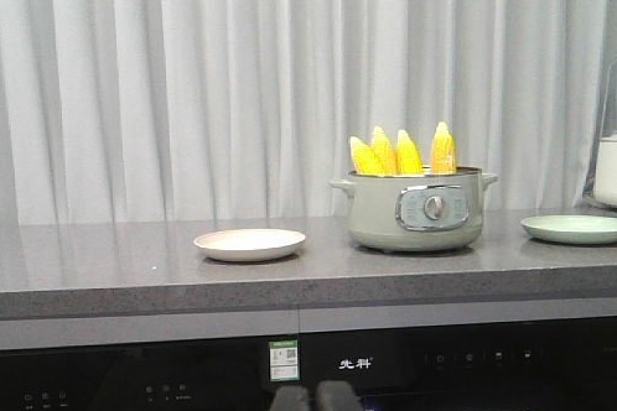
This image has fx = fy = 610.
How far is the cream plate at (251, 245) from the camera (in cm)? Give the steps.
Physical size: about 17.0 cm
Edges: (196, 245), (299, 245)
Size in pixels = 299 - 196 = 103 px
Distance = focal length * physical size / size in pixels = 610 * 17.0 / 103 = 100.7 cm
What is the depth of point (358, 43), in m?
1.437
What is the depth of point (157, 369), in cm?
91.2
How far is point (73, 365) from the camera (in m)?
0.897
